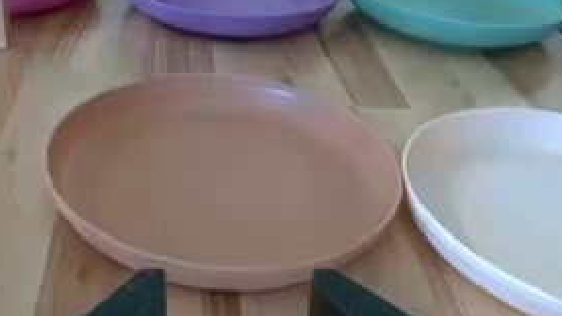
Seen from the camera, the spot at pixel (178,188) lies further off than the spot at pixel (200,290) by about 6.3 cm.
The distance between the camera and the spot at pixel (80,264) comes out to 29.5 cm.
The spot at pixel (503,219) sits 37.0 cm from the camera.
